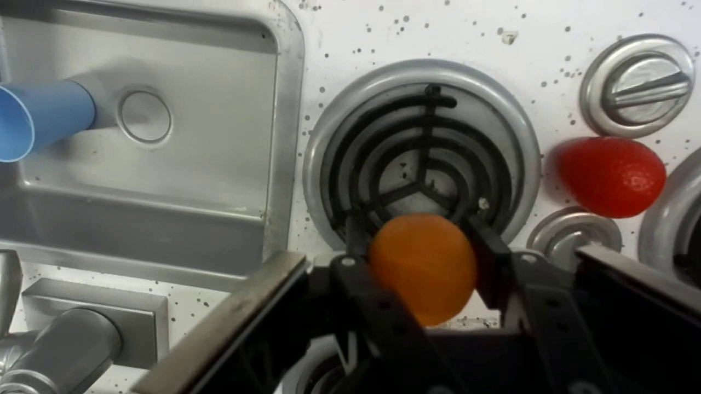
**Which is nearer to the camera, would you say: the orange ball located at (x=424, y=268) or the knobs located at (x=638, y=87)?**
Pretty sure it's the orange ball.

